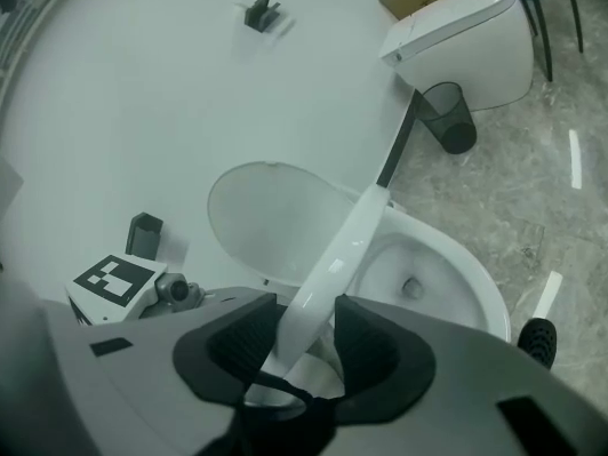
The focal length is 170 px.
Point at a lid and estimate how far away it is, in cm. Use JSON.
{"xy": [274, 216], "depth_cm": 49.9}
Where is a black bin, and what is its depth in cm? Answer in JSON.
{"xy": [457, 133], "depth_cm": 59.2}
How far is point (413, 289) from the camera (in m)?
0.520
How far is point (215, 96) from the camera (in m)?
0.594
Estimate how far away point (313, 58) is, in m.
0.683
